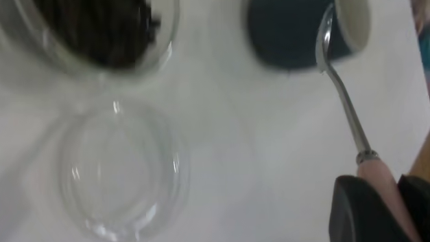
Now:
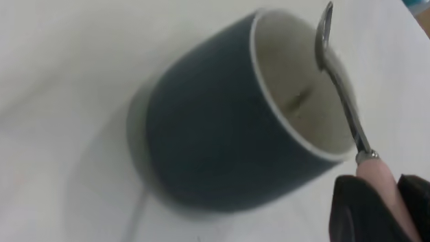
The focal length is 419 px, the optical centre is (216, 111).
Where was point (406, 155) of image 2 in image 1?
[375, 134]
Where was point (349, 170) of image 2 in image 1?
[338, 112]
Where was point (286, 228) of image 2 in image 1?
[293, 110]
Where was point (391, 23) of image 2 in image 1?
[405, 54]
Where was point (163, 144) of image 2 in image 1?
[259, 19]
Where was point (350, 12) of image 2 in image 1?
[380, 28]
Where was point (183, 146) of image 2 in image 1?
[272, 21]
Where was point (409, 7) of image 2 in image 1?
[425, 70]
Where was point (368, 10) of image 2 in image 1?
[393, 35]
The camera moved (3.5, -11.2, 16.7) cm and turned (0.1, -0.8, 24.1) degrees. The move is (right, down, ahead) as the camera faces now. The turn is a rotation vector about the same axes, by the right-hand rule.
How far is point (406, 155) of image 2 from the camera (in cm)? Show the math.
Same point in image 1: (375, 134)
Lens distortion: small
With the camera's turn undone = (375, 134) rotated by (-0.1, 0.8, -24.1) degrees = (377, 66)
Parallax in y = 66 - 155 = -89 px
Pixels from centre = 66 - 111 = -45 px
Depth = (focal length * move down - pixels from centre * move ahead) / parallax = (419 * (-11.2) - (-45) * 16.7) / (-89) = (-4692.8 - (-751.5)) / (-89) = -3941.3 / (-89) = 44.3 cm
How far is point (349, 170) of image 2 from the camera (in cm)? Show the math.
Same point in image 1: (338, 112)
Lens distortion: small
With the camera's turn undone = (338, 112) rotated by (-0.1, 0.8, -24.1) degrees = (334, 61)
Parallax in y = 61 - 170 = -109 px
Pixels from centre = 61 - 111 = -50 px
Depth = (focal length * move down - pixels from centre * move ahead) / parallax = (419 * (-11.2) - (-50) * 16.7) / (-109) = (-4692.8 - (-835)) / (-109) = -3857.8 / (-109) = 35.4 cm
